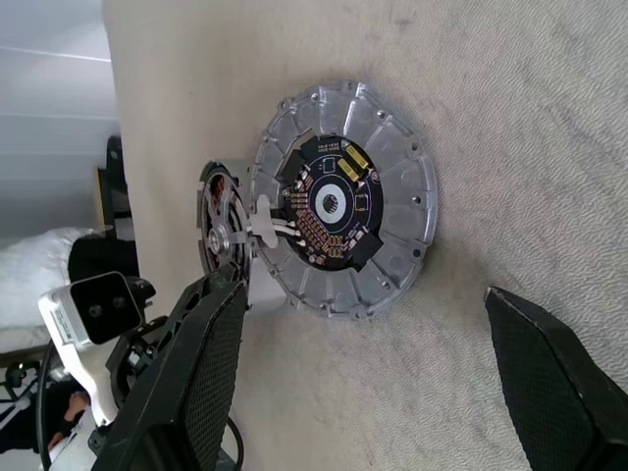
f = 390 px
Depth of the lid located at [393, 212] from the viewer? Looks like 126 mm.
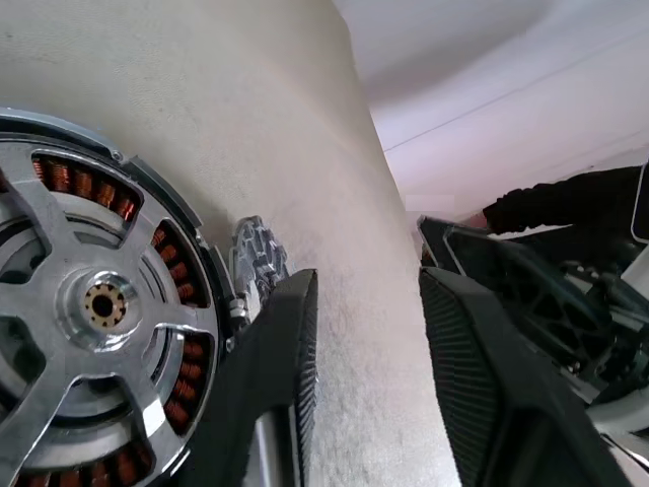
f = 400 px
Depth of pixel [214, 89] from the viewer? Looks like 230 mm.
